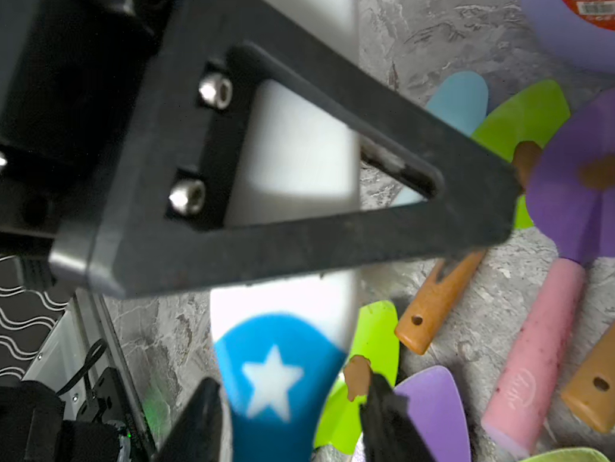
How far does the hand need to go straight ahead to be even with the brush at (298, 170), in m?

Approximately 0.018m

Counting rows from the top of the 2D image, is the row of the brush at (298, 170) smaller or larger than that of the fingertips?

Smaller

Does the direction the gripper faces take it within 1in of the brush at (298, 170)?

No

